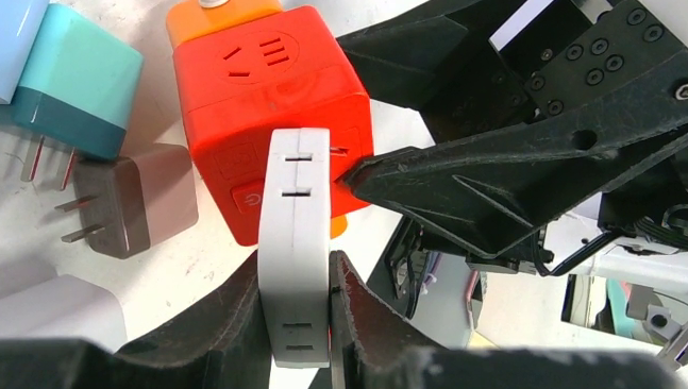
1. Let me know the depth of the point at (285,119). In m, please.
0.148
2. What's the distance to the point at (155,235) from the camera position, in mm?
193
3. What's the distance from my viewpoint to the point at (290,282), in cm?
10.4
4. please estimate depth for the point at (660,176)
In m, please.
0.258
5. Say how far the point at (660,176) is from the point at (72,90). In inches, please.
11.3
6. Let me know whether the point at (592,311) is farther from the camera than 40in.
yep
